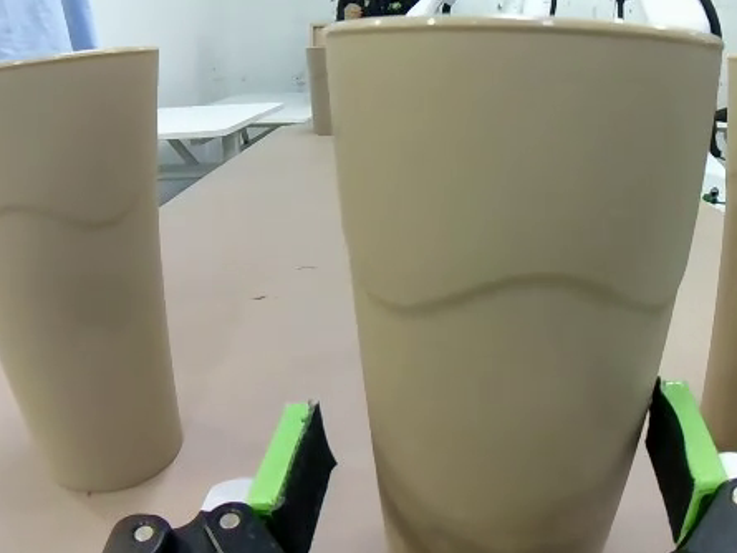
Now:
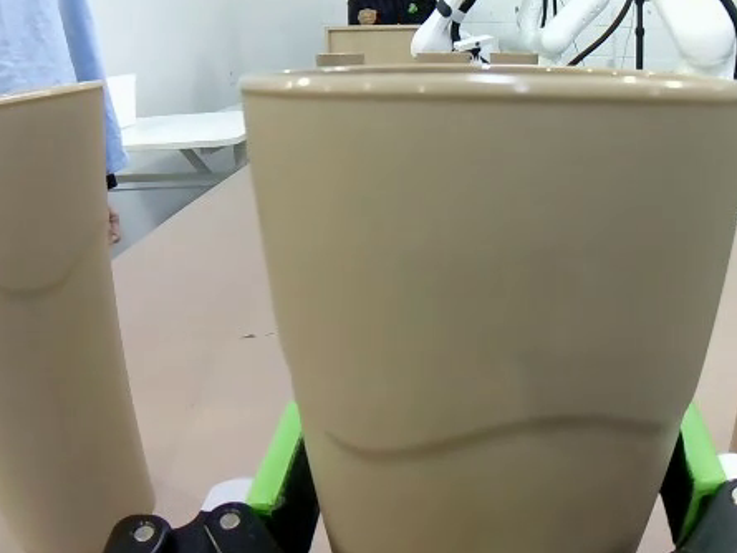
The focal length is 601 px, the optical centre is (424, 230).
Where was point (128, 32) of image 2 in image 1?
[115, 26]
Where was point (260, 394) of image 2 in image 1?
[274, 350]
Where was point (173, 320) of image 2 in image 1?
[183, 289]
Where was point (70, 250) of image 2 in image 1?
[125, 193]
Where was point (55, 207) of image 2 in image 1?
[115, 153]
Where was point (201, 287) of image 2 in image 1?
[207, 260]
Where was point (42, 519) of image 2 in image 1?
[79, 454]
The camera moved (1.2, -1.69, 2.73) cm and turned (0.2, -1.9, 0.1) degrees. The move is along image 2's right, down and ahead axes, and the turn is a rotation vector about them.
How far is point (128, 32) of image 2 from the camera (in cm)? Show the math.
Match in image 1: (115, 26)
Lens distortion: too large to triangulate
Depth ≈ 208.7 cm
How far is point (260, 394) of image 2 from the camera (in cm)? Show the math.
Match in image 1: (274, 350)
Lens distortion: too large to triangulate
Depth ≈ 28.5 cm
